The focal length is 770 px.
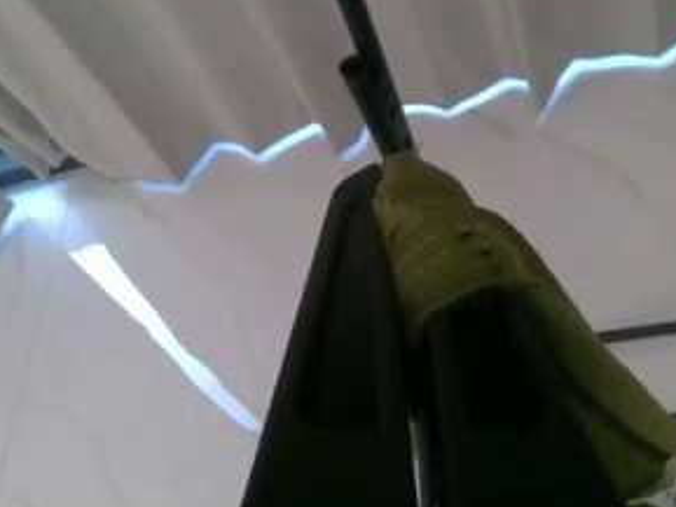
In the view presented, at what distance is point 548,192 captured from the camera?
4.614 feet

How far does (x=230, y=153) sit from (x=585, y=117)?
0.77 metres

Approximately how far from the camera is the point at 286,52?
1425 millimetres

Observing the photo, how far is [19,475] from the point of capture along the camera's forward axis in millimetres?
1460

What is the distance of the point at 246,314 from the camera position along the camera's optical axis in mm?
1486

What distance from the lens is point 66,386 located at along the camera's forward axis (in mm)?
1538

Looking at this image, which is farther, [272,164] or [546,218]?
[272,164]

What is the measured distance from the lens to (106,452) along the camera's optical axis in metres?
1.43

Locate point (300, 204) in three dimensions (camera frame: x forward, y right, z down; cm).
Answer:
(159.1, -7.6, -10.4)

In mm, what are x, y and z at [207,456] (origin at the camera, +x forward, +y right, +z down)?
(1352, -229, 357)

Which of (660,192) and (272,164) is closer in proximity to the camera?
(660,192)

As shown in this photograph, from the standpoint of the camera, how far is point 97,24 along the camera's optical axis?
140.9cm

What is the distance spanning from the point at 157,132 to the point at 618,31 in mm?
960

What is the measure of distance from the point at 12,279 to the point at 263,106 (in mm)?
715

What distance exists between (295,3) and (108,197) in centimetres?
70.9

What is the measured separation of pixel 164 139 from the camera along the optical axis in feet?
5.41

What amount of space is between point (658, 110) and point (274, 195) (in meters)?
0.78

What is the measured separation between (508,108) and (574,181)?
229mm

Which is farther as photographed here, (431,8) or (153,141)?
(153,141)

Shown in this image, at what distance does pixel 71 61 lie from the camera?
144.7cm

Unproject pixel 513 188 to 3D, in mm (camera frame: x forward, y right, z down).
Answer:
(1438, 334, -125)
